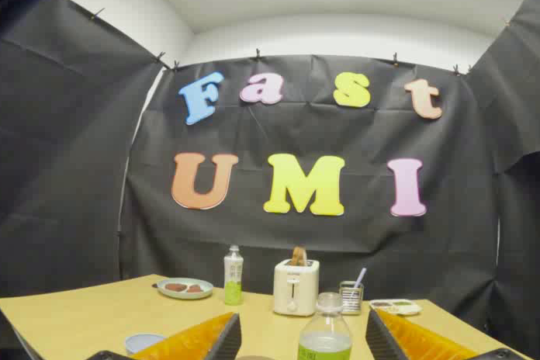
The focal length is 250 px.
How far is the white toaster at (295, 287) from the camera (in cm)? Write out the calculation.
Real size ~ 12.4 cm
Endpoints: (273, 286), (318, 288)
Size in the image = sqrt((318 - 273)**2 + (288 - 286)**2) = 45 px
Depth = focal length * real size / size in the image = 250 * 12.4 / 45 = 68.9 cm
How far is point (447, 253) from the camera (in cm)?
88.5
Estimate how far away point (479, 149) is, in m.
0.899
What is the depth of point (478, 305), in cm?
79.8
